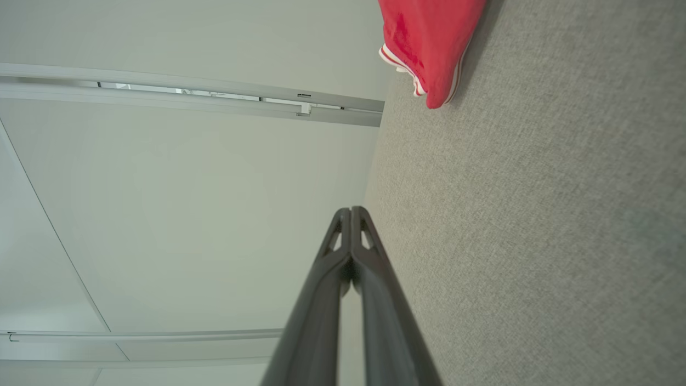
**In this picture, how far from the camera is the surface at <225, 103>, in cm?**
66.8

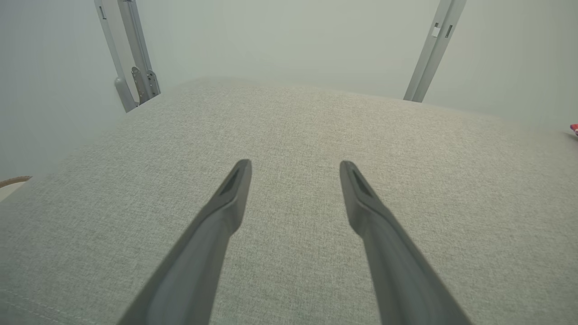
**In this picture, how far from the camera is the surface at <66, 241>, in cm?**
18.1

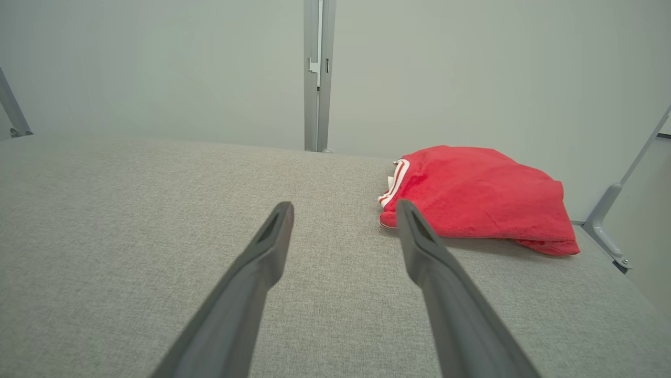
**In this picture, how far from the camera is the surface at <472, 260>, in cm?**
27.5

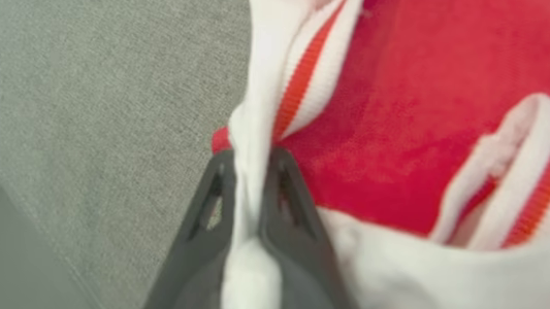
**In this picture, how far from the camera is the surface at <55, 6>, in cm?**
30.9

